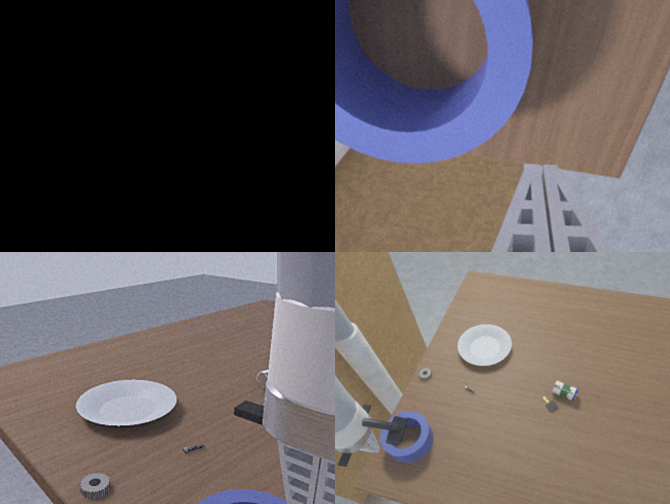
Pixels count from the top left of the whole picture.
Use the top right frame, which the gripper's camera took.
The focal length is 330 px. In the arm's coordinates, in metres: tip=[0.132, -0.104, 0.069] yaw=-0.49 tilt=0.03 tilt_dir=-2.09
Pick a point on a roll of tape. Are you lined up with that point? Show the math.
Roll of tape: pixel (385, 103)
Spot straight below the gripper: (530, 83)
Error right in the picture ≈ -0.074 m
Error up in the picture ≈ -0.001 m
Picture right, in the arm's axes = (cos(yaw), sin(yaw)) = (cos(-0.49), sin(-0.49)) = (0.882, -0.471)
Picture up, in the arm's axes = (-sin(yaw), cos(yaw)) = (0.471, 0.882)
Move = error right · picture right + error up · picture up = -0.074 · (0.882, -0.471) + (-0.001) · (0.471, 0.882) = (-0.066, 0.034) m
Goal = tip + move = (0.132, -0.104) + (-0.066, 0.034) = (0.066, -0.070) m
Distance to move = √((-0.066)² + 0.034²) = 0.074 m
Lined up (within 0.02 m)? 0.074 ≥ 0.02, so no
